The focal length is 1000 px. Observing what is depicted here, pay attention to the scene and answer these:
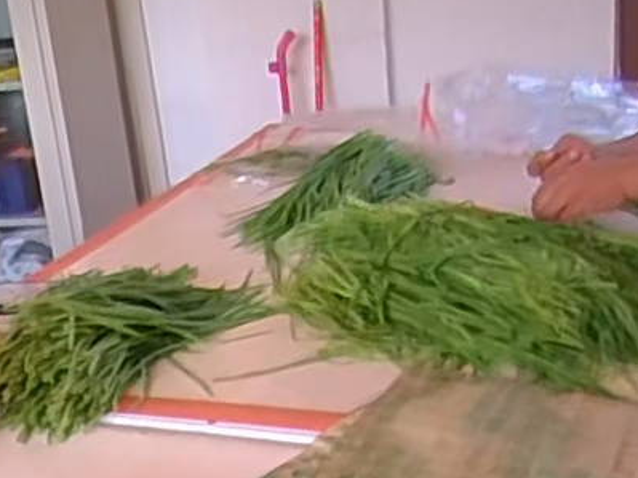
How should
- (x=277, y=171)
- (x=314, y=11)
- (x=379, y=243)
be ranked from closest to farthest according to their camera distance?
(x=379, y=243)
(x=277, y=171)
(x=314, y=11)

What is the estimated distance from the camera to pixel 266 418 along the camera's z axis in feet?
2.683

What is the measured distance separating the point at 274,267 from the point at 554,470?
21.10 inches

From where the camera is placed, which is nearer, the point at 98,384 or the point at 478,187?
the point at 98,384

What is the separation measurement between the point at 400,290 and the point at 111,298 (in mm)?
273

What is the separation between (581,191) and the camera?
115.4cm

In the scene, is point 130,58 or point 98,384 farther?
point 130,58

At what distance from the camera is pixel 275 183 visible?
1475 mm

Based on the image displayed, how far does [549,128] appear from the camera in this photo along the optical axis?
62.04 inches

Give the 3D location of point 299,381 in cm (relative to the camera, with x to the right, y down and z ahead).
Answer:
(-1.7, 12.4, 86.9)

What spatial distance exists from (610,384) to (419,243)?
0.786 feet

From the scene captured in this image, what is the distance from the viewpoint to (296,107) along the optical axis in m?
2.684

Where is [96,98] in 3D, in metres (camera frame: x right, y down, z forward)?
(-0.587, -0.371, 2.649)

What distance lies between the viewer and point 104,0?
8.856 ft

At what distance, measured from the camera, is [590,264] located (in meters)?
0.905

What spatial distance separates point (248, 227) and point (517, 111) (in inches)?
21.89

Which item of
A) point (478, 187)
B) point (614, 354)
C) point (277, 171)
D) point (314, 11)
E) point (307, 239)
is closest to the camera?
point (614, 354)

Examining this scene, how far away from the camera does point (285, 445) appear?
0.780 metres

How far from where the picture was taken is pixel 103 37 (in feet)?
8.828

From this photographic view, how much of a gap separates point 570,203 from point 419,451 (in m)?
0.514

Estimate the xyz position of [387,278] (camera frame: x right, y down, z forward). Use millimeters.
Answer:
(67, 39, 972)

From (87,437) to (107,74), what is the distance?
2.034 metres

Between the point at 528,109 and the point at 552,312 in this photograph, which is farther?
the point at 528,109
